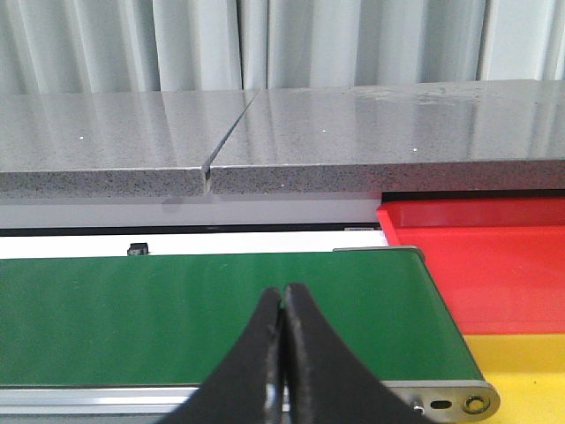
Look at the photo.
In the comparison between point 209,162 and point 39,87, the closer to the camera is point 209,162.
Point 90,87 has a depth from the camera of 45.6 in.
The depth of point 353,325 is 11.7 in.
